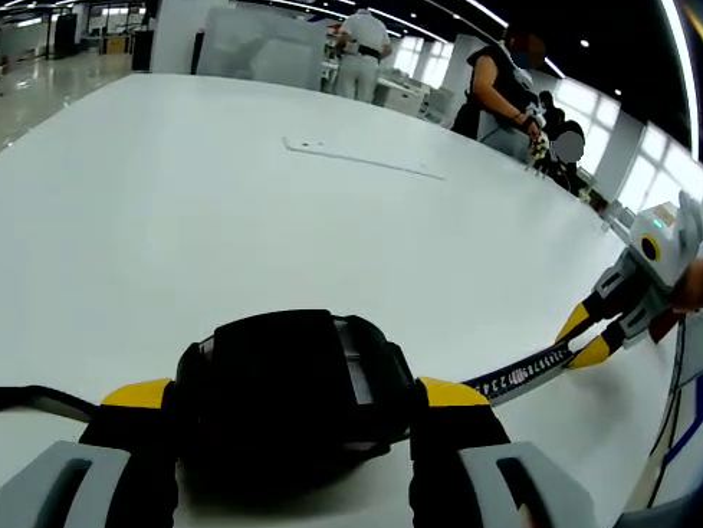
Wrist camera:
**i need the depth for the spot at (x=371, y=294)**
From the lens, the spot at (x=371, y=294) is about 239 millimetres away.

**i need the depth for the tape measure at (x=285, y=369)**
From the lens, the tape measure at (x=285, y=369) is about 76 millimetres away.

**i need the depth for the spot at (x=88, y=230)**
From the lens, the spot at (x=88, y=230) is about 177 millimetres away.

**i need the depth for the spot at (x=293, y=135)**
From the lens, the spot at (x=293, y=135) is about 476 millimetres away.

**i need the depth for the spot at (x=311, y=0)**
From the lens, the spot at (x=311, y=0) is about 4608 millimetres away.

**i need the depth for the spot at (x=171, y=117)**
From the lens, the spot at (x=171, y=117) is about 404 millimetres away.

